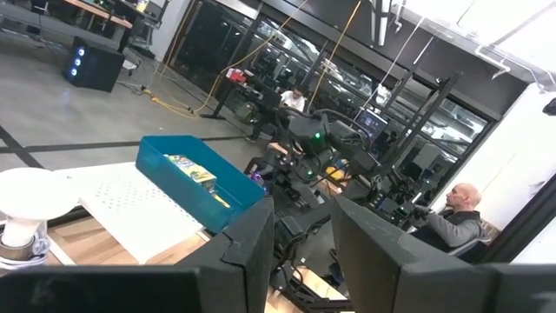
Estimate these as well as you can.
depth from camera for the point at x=36, y=52
Give it in feet. No need to be exact. Spell it out. eleven feet
Give me the depth of the point at x=411, y=42. Give it in feet. No need to be exact. Spell it out. fourteen feet
How far into the scene is the point at x=479, y=67, counting from the camera in feet? No need to be exact. Spell it out. thirteen feet
Check whether the distance from the camera to the point at x=145, y=79 exceeds 28 feet. True or false? false
